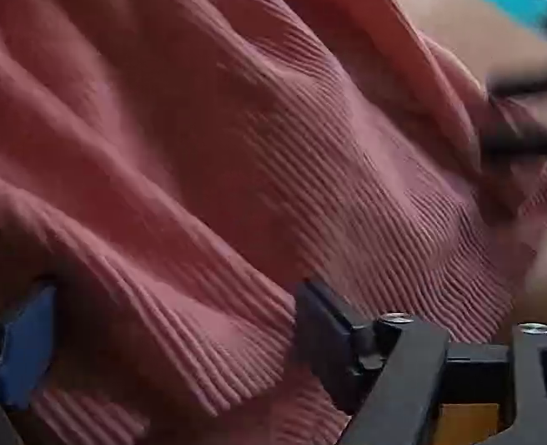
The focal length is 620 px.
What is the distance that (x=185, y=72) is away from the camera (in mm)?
203

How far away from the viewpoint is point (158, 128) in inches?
7.92

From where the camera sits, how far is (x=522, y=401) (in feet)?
0.257

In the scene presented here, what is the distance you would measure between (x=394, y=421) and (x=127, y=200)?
11.4 centimetres

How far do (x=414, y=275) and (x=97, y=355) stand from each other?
11.7cm

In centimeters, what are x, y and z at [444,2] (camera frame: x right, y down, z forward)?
(13.4, -16.1, 44.2)

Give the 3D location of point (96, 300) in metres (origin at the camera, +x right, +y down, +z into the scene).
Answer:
(-0.042, 0.019, 0.145)

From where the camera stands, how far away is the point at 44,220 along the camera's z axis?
0.150 metres

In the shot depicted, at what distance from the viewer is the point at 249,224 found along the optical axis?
0.197 m

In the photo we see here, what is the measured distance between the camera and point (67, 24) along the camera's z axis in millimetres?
202

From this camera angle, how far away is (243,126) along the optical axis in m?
0.204

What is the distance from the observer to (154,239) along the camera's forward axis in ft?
0.558

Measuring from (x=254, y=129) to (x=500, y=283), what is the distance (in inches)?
4.83

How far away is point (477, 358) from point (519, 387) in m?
0.014

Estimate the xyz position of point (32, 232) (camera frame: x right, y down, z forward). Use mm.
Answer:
(-59, 3, 148)

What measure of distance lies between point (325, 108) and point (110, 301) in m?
0.106

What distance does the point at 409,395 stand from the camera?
0.083 metres
